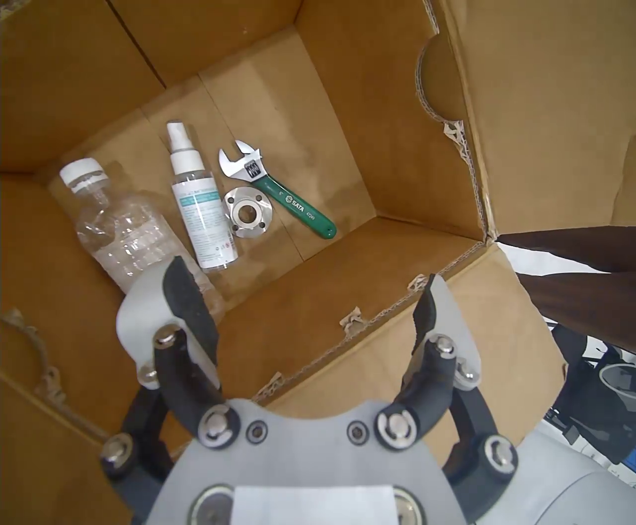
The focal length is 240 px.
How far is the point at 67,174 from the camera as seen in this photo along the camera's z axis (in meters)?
0.187

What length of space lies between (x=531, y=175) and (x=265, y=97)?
23.9cm

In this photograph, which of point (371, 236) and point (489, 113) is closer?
point (489, 113)

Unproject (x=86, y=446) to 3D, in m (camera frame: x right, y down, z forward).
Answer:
(-0.127, 0.103, 0.121)

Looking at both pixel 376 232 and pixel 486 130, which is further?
pixel 376 232

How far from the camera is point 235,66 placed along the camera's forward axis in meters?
0.221

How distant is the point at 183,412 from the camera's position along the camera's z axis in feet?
0.205

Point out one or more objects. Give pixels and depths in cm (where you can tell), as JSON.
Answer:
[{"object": "wrench", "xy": [278, 195], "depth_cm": 26.0}, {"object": "spray bottle", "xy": [199, 209], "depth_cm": 22.0}, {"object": "clear plastic bottle", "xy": [123, 233]}, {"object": "round metal flange", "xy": [248, 213], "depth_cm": 26.5}]

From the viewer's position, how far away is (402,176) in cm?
22.3

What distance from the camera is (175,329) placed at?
0.077 meters

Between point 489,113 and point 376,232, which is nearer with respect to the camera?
point 489,113

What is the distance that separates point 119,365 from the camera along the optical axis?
0.602ft

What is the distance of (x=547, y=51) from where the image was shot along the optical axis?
0.095m

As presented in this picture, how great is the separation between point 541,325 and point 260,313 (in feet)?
0.802

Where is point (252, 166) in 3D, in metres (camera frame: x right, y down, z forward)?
(-0.058, -0.101, 0.242)

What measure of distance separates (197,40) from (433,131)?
190mm

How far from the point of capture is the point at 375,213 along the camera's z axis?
0.307m

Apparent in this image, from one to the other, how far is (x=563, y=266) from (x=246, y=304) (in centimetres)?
185.3
